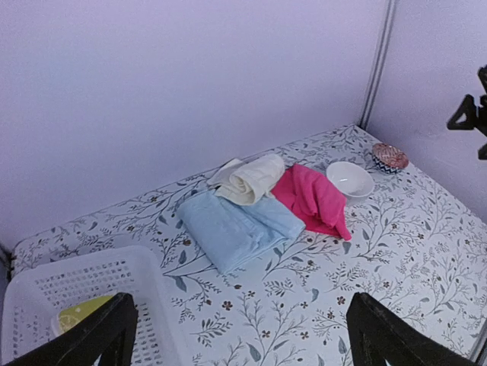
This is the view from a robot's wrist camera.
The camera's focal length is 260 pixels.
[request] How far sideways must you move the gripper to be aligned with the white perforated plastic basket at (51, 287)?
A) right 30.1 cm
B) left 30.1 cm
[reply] B
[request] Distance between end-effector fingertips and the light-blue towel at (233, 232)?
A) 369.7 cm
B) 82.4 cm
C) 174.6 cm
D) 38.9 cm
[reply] D
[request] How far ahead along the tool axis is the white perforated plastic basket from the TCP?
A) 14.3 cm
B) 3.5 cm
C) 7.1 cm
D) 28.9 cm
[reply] A
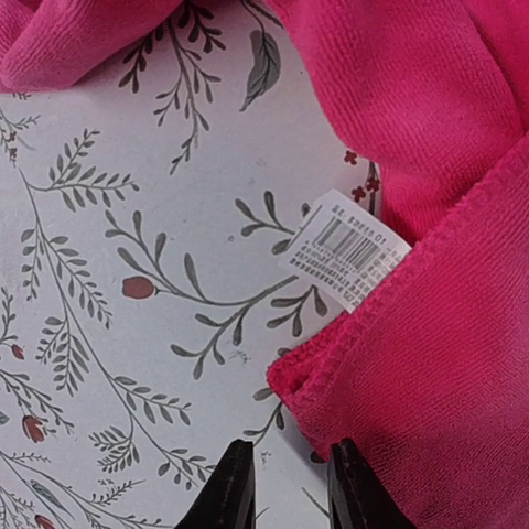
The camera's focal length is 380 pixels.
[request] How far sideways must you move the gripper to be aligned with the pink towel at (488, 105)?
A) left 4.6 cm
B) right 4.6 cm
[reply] B
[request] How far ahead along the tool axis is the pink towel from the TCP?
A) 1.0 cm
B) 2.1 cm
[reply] B
